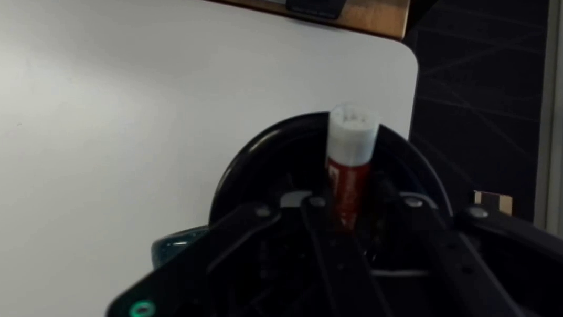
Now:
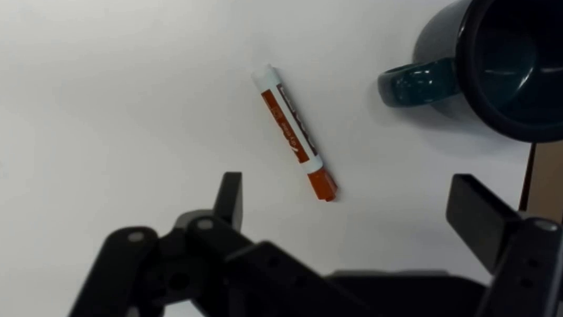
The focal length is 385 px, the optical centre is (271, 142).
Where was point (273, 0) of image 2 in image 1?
[71, 127]
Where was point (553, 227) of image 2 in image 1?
on the gripper
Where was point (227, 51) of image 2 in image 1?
[1, 182]
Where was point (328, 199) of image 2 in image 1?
out of view
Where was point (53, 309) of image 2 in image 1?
out of view
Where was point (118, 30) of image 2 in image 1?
out of view
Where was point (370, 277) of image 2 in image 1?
on the gripper
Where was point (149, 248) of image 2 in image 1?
on the gripper
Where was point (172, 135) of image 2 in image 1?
out of view
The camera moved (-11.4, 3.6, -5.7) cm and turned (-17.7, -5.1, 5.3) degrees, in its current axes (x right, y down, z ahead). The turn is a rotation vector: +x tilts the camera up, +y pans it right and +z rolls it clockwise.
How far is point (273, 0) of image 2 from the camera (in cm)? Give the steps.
Match in image 1: (71, 127)
Lens distortion: small
With the camera's turn undone = (71, 127) rotated by (17.7, 5.1, -5.3) degrees = (97, 24)
Disparity in x = 97 - 273 = -176 px
Pixels from centre = 97 - 271 = -174 px
Depth = (focal length · move right - pixels from centre · move ahead) / disparity = (385 · (-11.4) - (-174) · (-5.7)) / (-176) = (-4389 - 991.8) / (-176) = -5380.8 / (-176) = 30.6 cm
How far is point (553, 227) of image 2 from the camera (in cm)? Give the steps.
Match in image 1: it moves with the camera, so can't triangulate
Depth ≈ 11.4 cm
